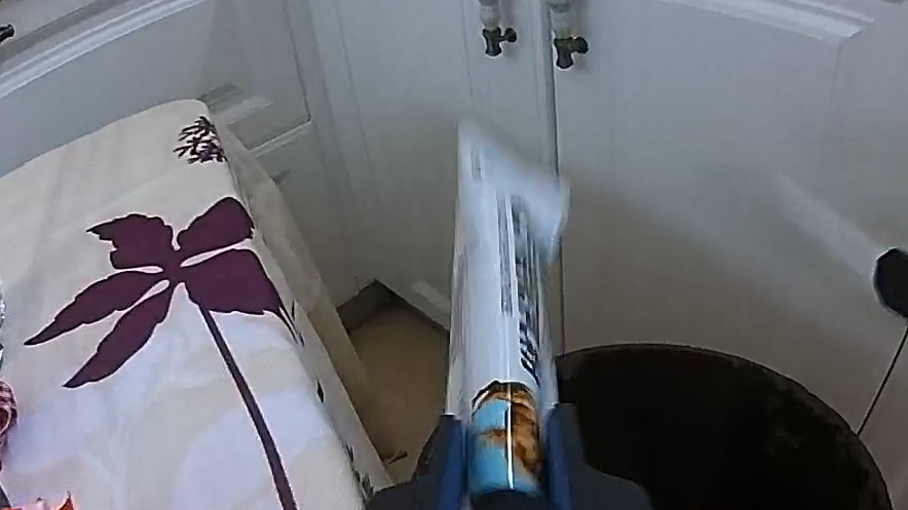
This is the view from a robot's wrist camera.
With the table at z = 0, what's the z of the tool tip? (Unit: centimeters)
2.0 cm
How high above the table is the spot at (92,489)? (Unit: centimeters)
0.0 cm
